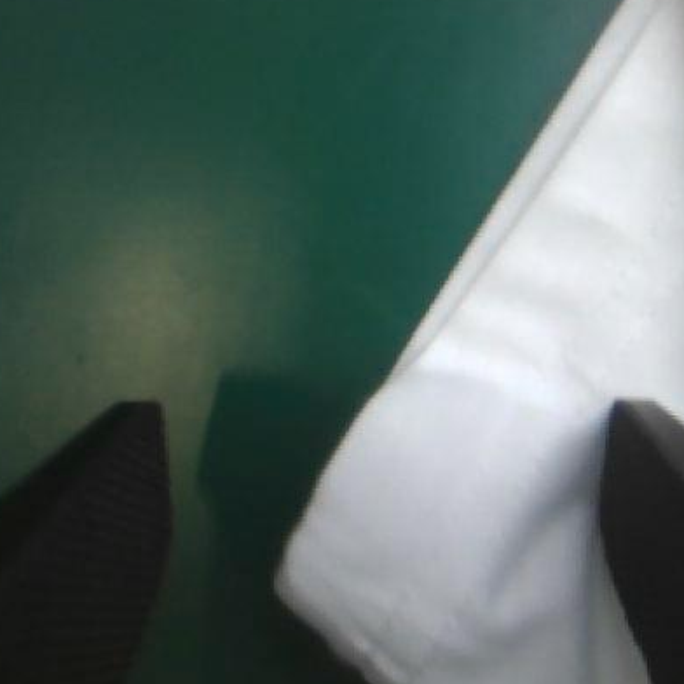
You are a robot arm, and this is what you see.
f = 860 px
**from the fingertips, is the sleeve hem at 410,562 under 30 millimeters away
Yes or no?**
Yes

